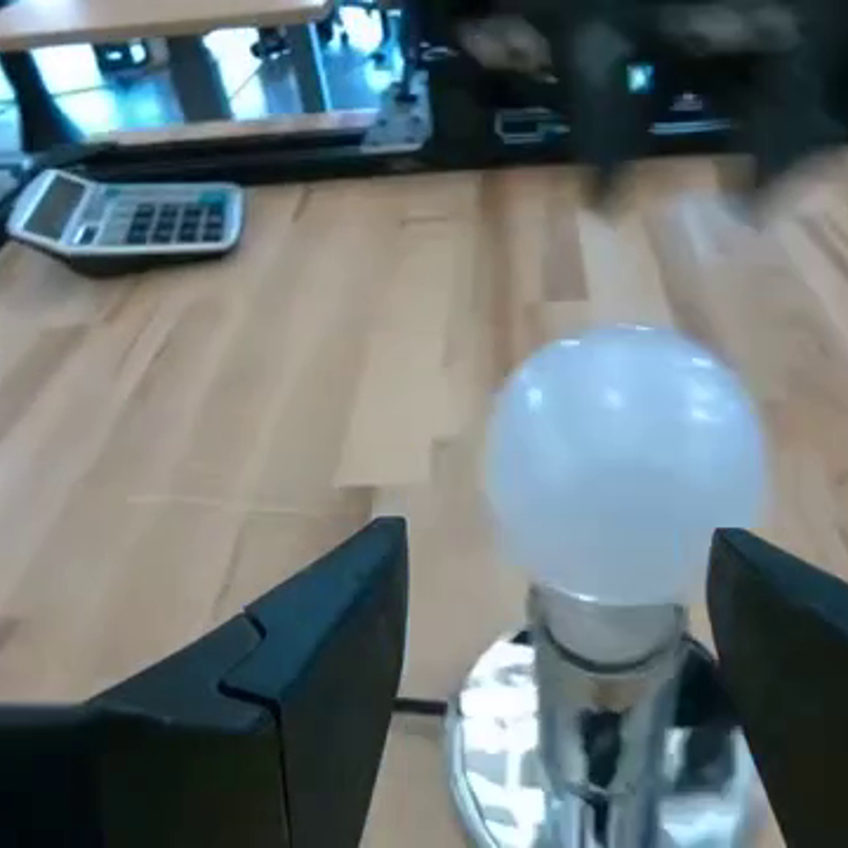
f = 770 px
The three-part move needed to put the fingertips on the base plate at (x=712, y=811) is 5.4 cm right, 12.5 cm down and 7.4 cm forward.
